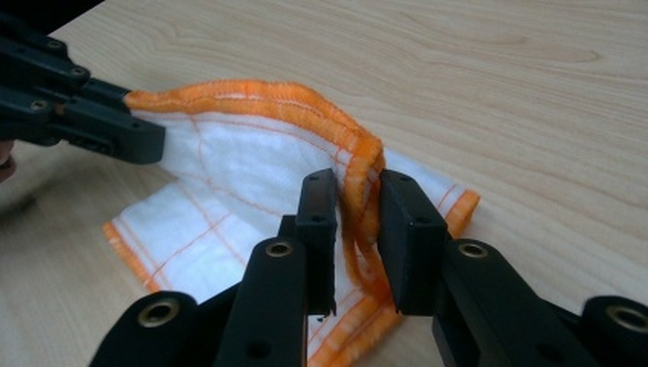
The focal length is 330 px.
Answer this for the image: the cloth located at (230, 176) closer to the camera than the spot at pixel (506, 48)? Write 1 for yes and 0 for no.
1
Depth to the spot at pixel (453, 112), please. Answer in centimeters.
About 19.7 centimeters
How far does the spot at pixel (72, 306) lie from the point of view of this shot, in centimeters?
About 17.4 centimeters
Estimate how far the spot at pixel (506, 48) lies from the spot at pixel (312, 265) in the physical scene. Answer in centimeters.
About 22.0 centimeters
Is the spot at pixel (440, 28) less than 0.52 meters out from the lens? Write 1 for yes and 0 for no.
1
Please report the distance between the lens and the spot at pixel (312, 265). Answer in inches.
About 2.9 inches
